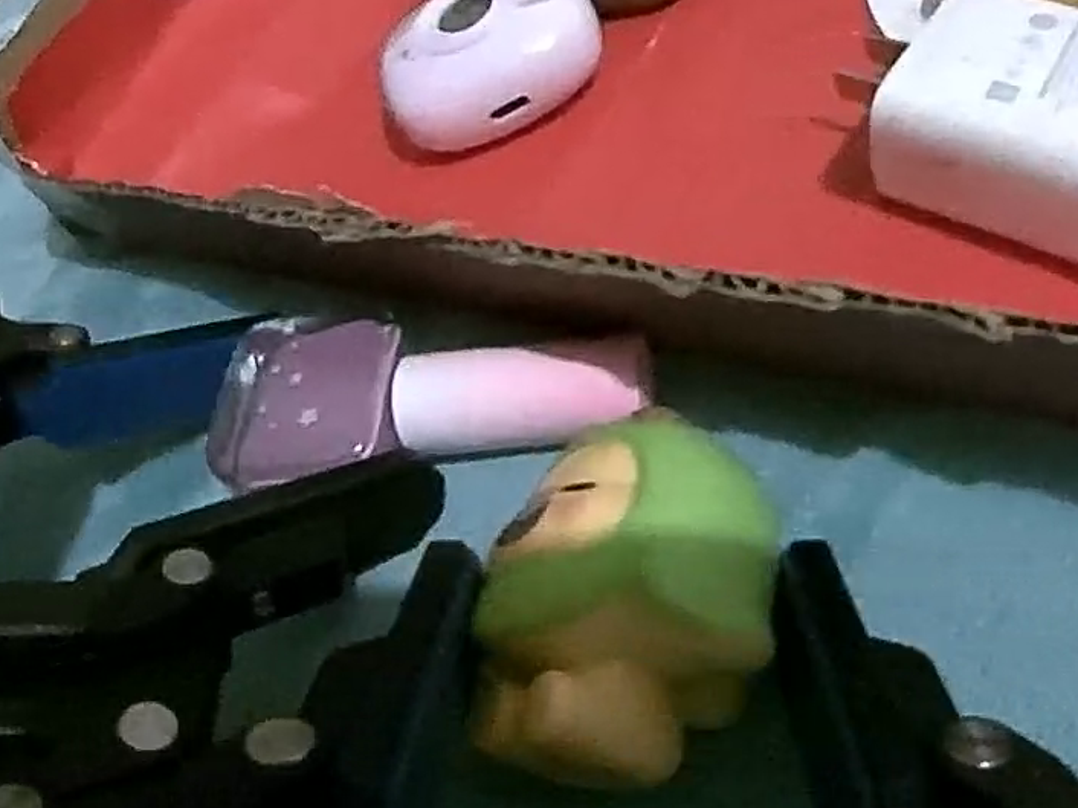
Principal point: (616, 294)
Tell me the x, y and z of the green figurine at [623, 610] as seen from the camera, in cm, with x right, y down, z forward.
(0.0, 3.0, 9.8)
